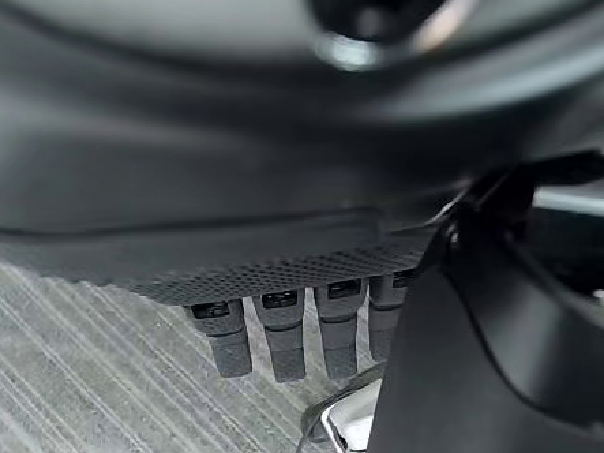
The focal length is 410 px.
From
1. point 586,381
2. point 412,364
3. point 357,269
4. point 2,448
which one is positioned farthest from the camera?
point 2,448

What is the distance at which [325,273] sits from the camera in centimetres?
9.1

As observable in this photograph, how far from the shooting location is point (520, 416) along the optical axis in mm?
45

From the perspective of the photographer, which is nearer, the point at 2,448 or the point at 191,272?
the point at 191,272

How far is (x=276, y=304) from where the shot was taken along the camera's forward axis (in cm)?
12.9

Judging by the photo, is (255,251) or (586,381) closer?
(586,381)

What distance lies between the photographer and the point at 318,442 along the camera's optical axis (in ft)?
1.563

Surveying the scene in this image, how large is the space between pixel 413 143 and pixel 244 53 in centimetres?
2.3

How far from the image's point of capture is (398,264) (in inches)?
3.49

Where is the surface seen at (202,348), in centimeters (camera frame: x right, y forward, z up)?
(-13.1, 53.3, -16.1)

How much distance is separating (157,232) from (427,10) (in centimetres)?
4.6

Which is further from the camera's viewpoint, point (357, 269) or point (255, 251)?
point (357, 269)

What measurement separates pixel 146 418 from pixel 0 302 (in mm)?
263

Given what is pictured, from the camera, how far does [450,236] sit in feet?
0.195

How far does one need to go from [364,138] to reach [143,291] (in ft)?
0.216

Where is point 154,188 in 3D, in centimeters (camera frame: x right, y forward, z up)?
(-2.0, 5.8, 0.5)

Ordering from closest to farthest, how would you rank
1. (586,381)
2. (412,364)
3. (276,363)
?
(586,381)
(412,364)
(276,363)

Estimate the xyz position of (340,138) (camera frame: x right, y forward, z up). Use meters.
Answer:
(0.005, 0.055, 0.011)

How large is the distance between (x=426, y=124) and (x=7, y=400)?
0.678m

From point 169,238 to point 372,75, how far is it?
0.038 meters

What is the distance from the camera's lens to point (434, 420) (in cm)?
5.7

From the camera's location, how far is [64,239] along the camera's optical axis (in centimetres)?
6.4

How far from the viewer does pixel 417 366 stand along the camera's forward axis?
0.200ft
